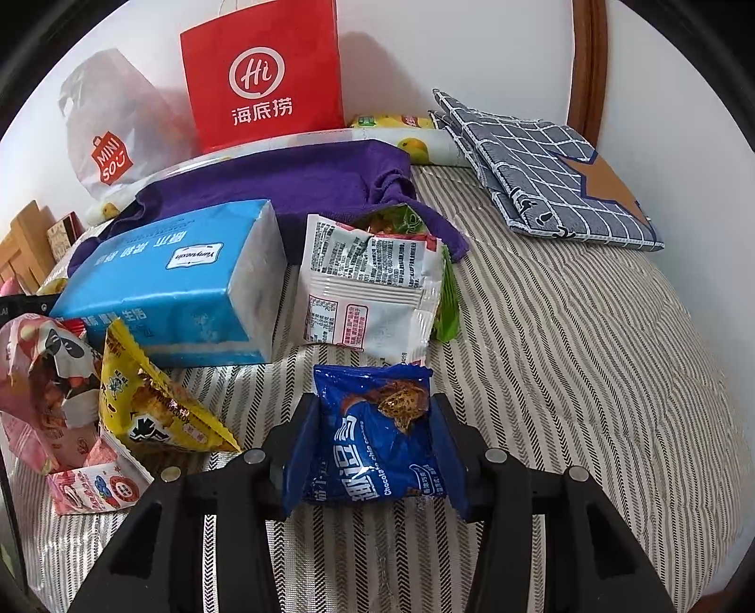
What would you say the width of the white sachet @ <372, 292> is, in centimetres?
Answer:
6.7 centimetres
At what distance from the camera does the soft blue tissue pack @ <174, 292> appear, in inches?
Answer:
3.9 inches
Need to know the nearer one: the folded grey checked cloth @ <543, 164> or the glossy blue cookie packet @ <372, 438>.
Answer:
The glossy blue cookie packet
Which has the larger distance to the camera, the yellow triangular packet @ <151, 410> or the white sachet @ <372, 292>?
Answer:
The white sachet
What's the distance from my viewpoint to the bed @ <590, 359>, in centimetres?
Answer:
13.9 centimetres
